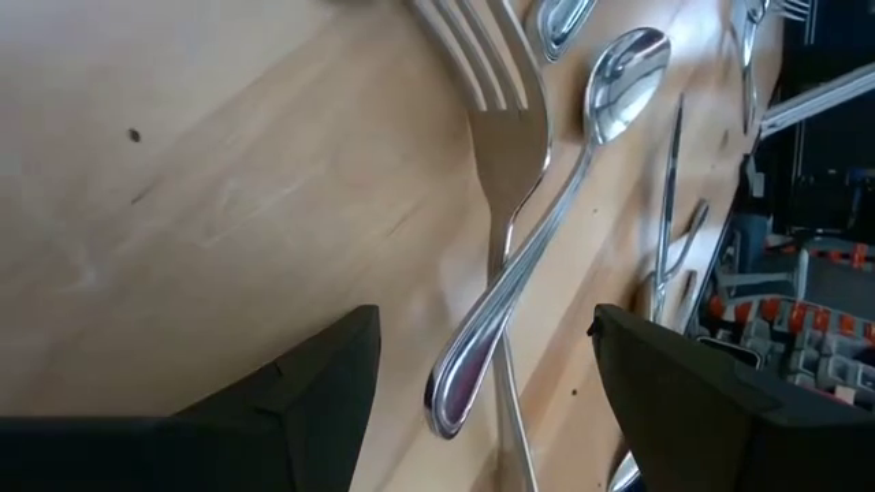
> How far does the TCP still need to travel forward to reach the level of the crossed fork @ column 488, row 101?
2.0cm
> From the hand camera, give the crossed fork @ column 488, row 101's vertical offset from the gripper centerline.
up by 5.2cm
